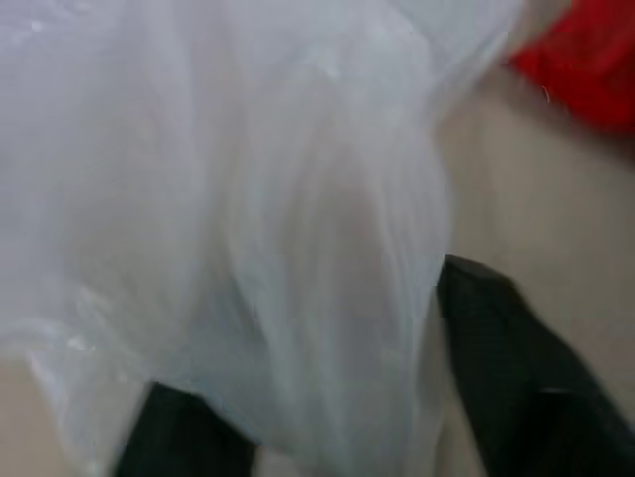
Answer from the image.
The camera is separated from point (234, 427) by 7 cm.
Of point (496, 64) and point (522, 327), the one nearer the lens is point (522, 327).
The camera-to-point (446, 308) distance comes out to 8 cm.
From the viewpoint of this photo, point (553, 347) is 6 cm away.
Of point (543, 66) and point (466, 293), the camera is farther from point (543, 66).
